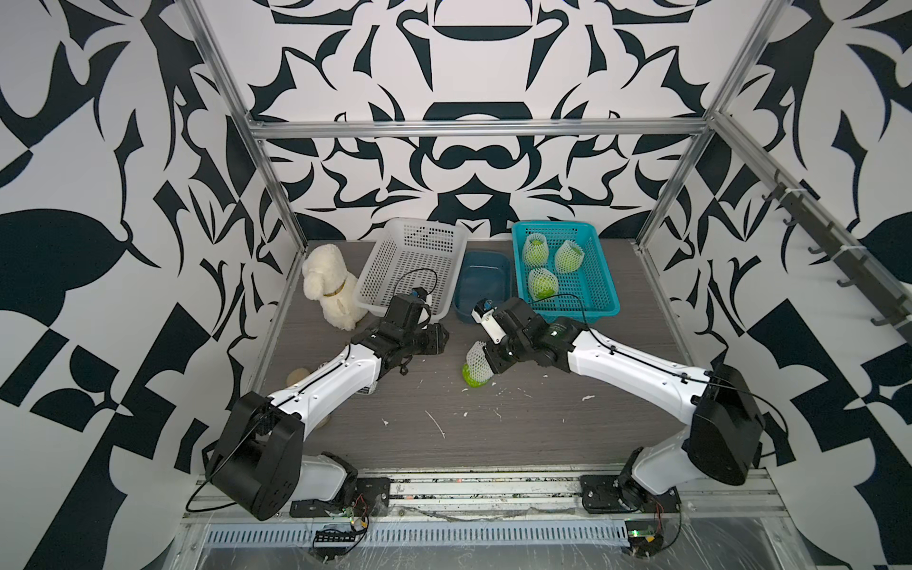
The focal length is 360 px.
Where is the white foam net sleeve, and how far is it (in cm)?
(536, 251), 110.3 cm
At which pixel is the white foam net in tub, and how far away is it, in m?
(569, 257), 1.097 m
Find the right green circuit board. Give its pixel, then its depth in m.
(643, 538), 0.715 m
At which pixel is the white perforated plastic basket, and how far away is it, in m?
(425, 256), 1.174 m
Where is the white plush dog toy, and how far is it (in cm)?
(325, 279), 88.8 cm
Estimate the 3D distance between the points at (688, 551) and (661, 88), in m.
1.01
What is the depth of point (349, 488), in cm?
66.5
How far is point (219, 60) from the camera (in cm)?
80.9
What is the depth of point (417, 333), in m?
0.75
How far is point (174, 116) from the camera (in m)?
0.72
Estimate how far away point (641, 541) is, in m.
0.72
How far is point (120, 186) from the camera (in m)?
0.60
